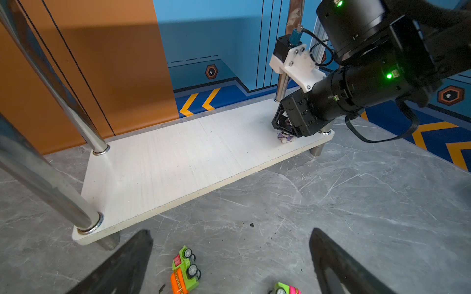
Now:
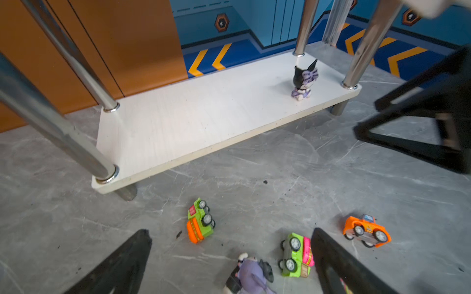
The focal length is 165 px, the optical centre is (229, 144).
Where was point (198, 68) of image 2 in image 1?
[189, 109]
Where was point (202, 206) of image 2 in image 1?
[187, 256]
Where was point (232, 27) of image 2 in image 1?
[220, 75]
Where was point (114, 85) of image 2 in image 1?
[105, 123]
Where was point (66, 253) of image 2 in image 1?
out of view
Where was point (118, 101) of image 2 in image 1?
[108, 143]
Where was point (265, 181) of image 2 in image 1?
[251, 224]
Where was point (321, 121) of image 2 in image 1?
[303, 161]
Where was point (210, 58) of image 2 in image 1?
[200, 100]
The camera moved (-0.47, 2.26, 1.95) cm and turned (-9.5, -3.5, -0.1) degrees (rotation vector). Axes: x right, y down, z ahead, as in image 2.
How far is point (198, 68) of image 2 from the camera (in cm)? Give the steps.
Match in image 1: (189, 109)
Lens distortion: small, but non-square pixels can throw off triangulation
Depth by eye ≈ 54.7 cm
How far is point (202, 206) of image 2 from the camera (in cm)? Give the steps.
Match in image 1: (187, 256)
Lens distortion: small, but non-square pixels can throw off triangulation
Depth by eye ≈ 24.0 cm
